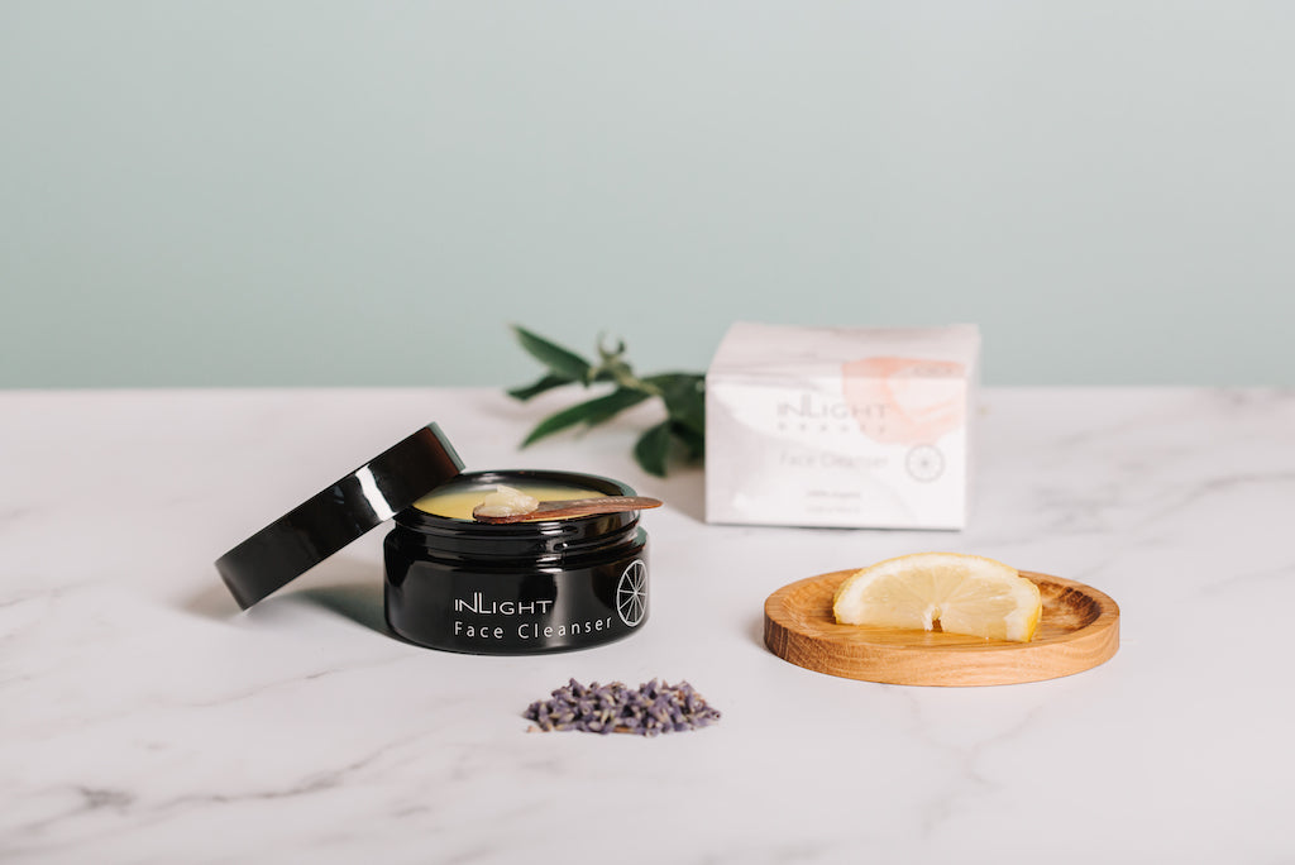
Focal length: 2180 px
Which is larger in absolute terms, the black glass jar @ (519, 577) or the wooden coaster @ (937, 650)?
the wooden coaster

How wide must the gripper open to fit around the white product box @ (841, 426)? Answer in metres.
0.095 metres

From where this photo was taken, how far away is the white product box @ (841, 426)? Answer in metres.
0.773 metres

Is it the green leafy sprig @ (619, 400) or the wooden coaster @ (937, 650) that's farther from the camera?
the green leafy sprig

